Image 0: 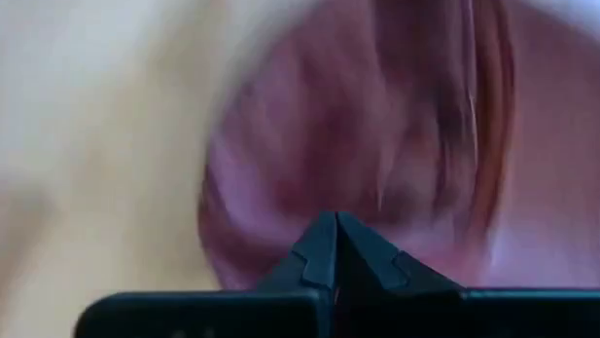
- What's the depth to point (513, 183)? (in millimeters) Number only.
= 177
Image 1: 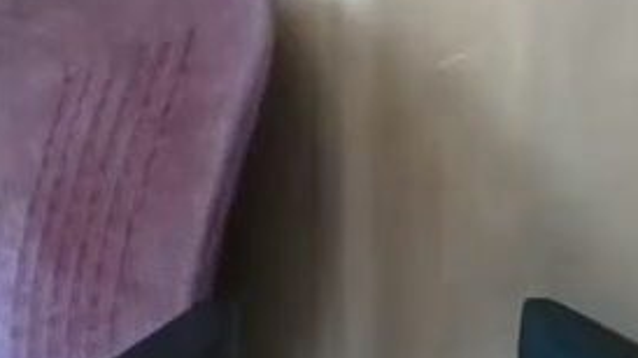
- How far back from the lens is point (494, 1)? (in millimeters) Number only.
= 122
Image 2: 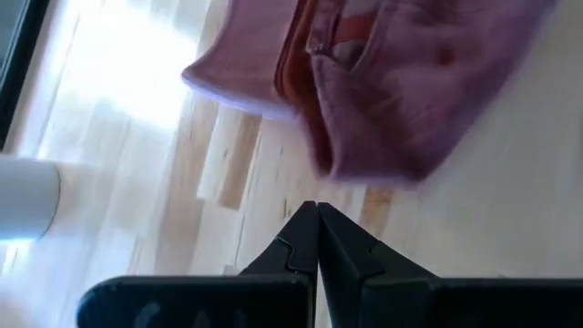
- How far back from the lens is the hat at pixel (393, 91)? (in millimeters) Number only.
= 179
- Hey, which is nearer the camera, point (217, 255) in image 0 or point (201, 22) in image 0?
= point (217, 255) in image 0
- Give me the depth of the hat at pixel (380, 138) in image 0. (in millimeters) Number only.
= 172
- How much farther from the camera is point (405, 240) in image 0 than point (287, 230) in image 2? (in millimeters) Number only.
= 82
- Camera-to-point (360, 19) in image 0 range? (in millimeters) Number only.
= 185
